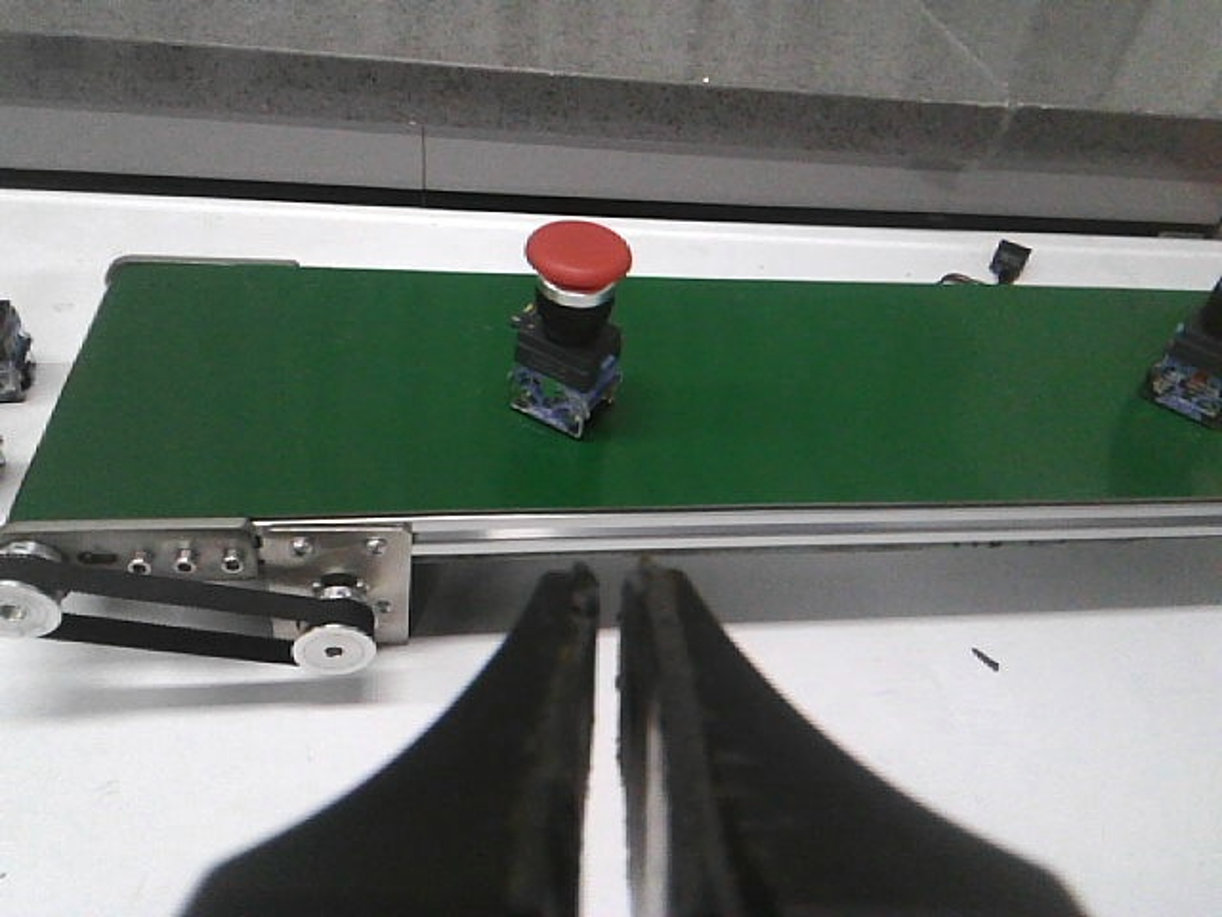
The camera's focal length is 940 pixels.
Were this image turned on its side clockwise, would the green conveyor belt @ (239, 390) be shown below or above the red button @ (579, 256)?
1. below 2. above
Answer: 2
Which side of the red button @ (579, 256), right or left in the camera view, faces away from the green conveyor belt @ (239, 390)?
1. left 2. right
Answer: 2
